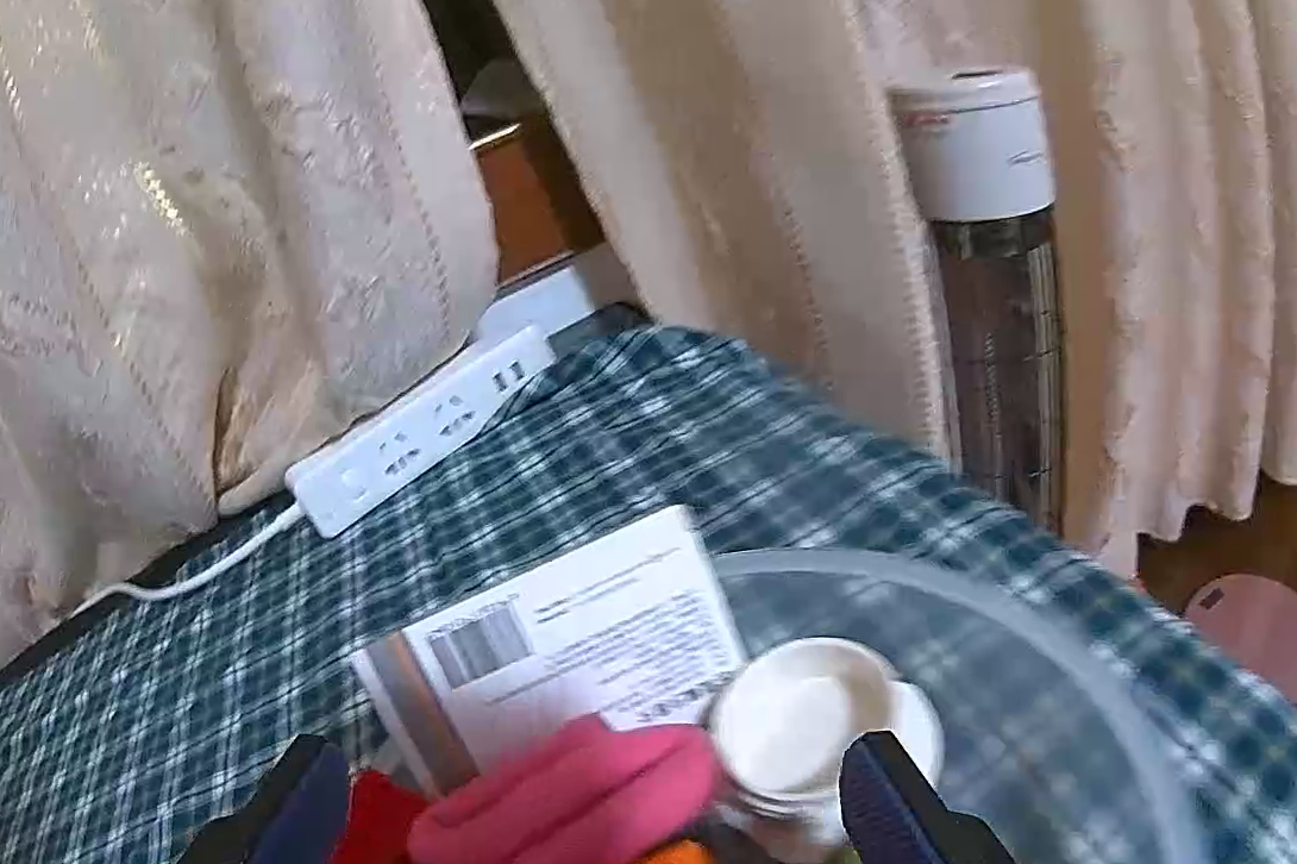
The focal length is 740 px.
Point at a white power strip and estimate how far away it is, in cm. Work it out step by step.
Position in the image: (439, 417)
Opposite edges: (301, 509), (548, 344)
Apparent size = √((548 - 301)² + (509 - 344)²) = 297 px
Actual size ≈ 18.6 cm
Distance from the camera = focal length × actual size / apparent size = 740 × 18.6 / 297 = 46.3 cm
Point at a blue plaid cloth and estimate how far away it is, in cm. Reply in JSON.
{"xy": [89, 765], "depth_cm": 33.3}
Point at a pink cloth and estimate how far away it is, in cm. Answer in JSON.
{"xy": [584, 803], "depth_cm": 16.6}
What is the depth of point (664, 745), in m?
0.178
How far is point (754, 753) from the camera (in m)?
0.183
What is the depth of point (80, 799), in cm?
31.1
